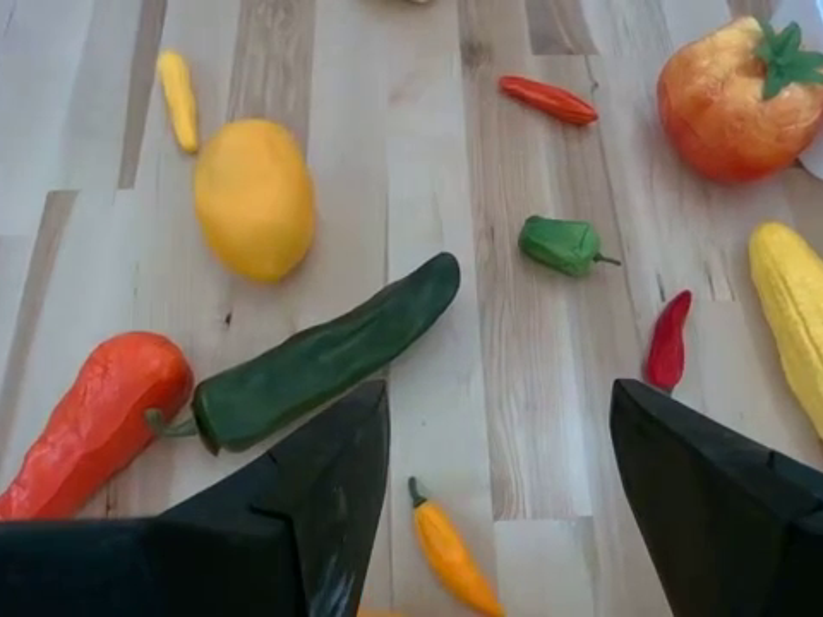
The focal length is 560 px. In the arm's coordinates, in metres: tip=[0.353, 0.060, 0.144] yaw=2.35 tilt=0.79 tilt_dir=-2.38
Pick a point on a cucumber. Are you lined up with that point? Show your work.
Cucumber: pixel (331, 355)
Spot straight below the gripper: (469, 493)
Error right in the image ~ -0.058 m
Error up in the image ~ 0.050 m
Image right, in the arm's axes = (cos(yaw), sin(yaw)) = (cos(2.35), sin(2.35)) = (-0.703, 0.711)
Image up, in the arm's axes = (-sin(yaw), cos(yaw)) = (-0.711, -0.703)
Move = error right * image right + error up * image up = -0.058 * (-0.703, 0.711) + 0.050 * (-0.711, -0.703) = (0.005, -0.076) m
Target = tip + move = (0.353, 0.060) + (0.005, -0.076) = (0.358, -0.016) m
Length of the move = sqrt(0.005**2 + (-0.076)**2) = 0.076 m
Lined up (within 0.02 m)? 0.076 >= 0.02, so no
